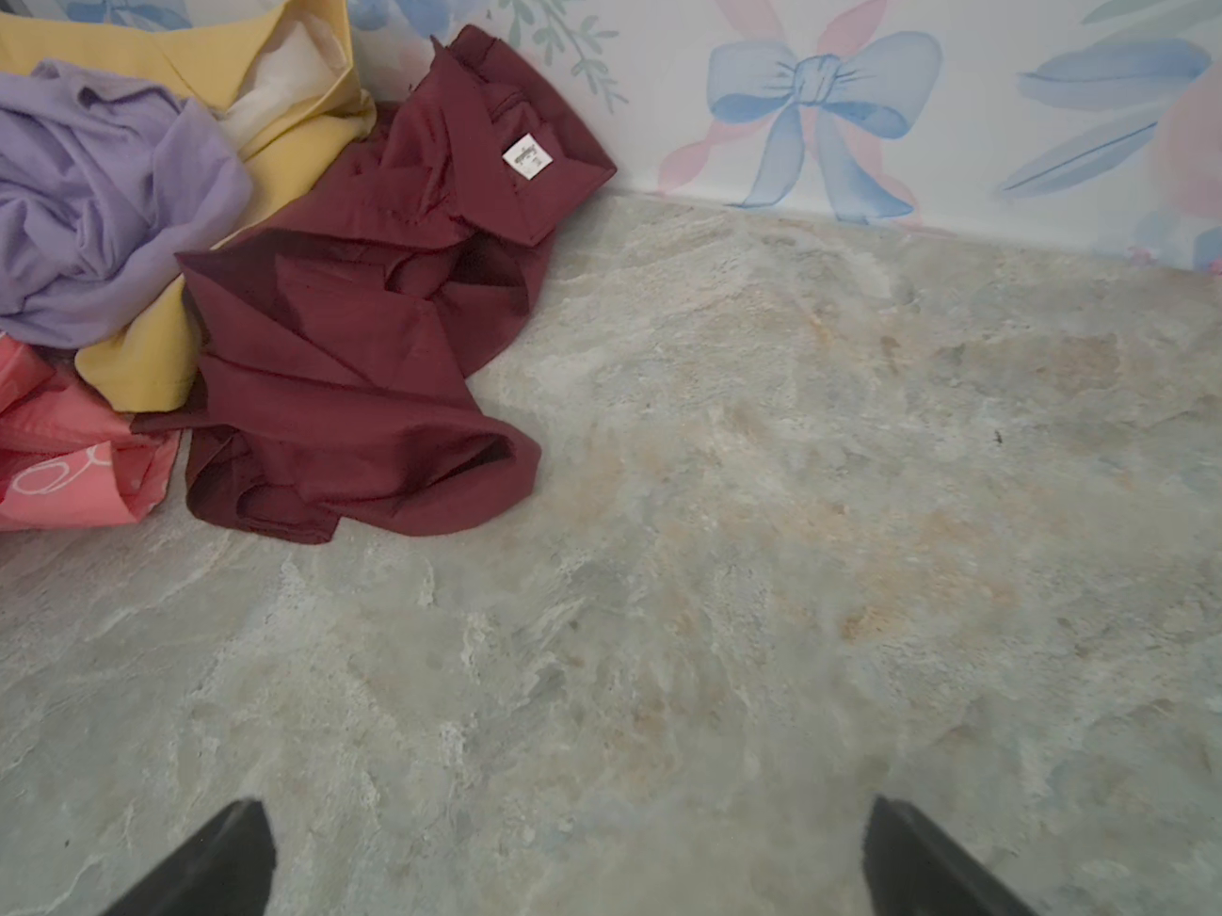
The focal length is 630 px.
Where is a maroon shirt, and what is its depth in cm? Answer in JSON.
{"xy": [358, 350], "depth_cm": 36.8}
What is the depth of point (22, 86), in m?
0.36
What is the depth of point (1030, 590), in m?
0.31
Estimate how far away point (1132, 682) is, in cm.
28.6
